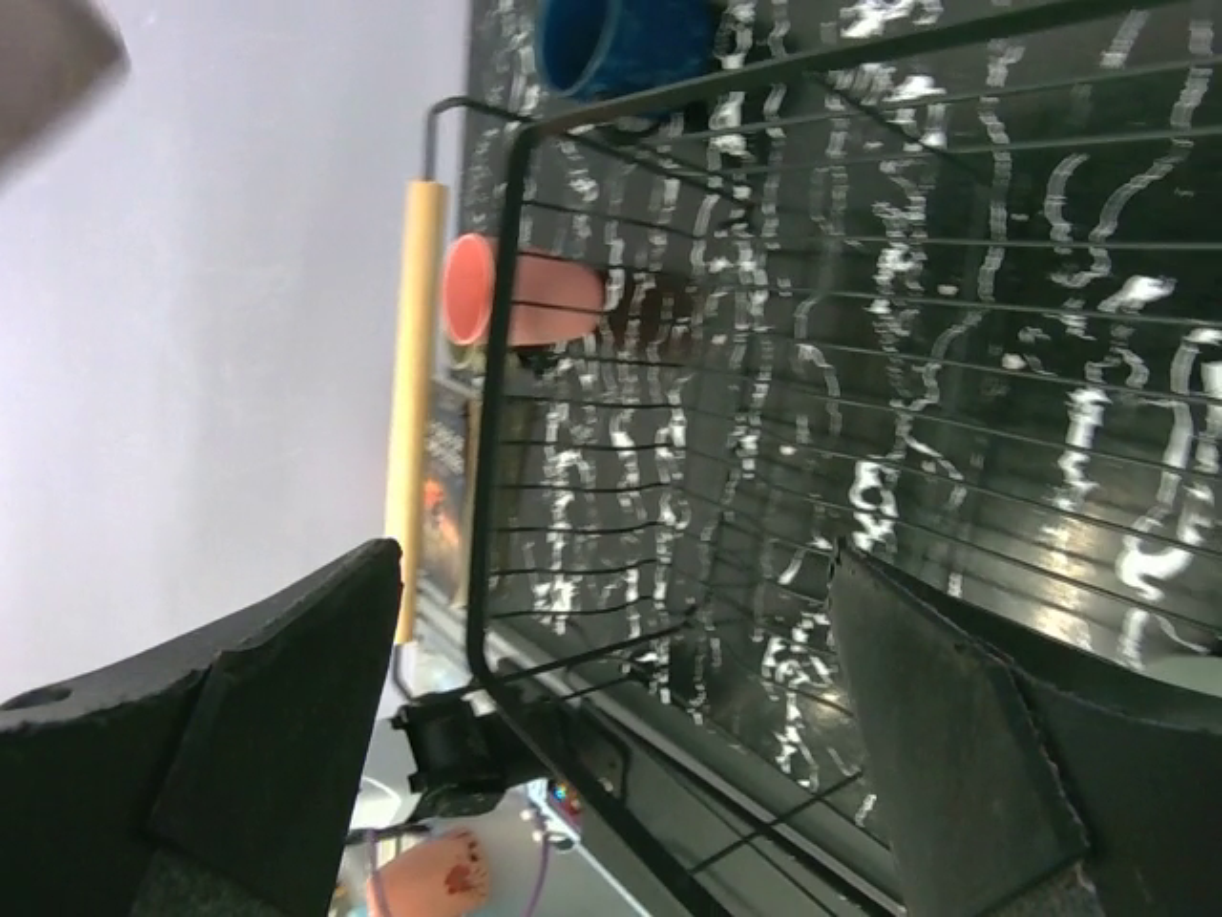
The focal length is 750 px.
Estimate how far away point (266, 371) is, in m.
0.737
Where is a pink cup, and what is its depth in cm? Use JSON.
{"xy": [558, 295], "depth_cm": 54.7}
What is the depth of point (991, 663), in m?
0.087
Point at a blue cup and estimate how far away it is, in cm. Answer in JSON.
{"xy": [600, 58], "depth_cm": 43.9}
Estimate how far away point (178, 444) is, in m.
0.705
